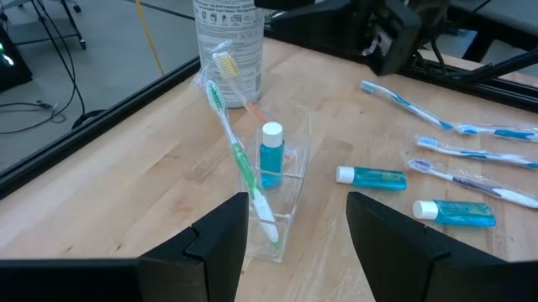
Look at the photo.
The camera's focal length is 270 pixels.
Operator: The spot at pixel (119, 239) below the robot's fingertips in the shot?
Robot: Yes.
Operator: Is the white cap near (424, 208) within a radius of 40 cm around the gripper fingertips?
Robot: Yes.
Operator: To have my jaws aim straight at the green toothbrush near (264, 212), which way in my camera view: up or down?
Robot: Direction: down.
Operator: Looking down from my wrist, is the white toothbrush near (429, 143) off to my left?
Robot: No.
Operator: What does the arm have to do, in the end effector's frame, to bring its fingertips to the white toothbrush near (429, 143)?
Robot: The gripper should go 24.1 cm right, 7.6 cm down and 31.6 cm forward.
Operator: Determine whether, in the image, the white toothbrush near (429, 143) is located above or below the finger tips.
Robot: In the image, the white toothbrush near (429, 143) is above the finger tips.
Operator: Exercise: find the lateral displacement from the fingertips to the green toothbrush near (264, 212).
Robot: Just about 1.8 cm left.
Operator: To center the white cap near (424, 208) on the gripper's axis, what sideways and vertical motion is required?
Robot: The alignment correction needed for the white cap near (424, 208) in gripper coordinates is 17.8 cm right and 12.2 cm down.
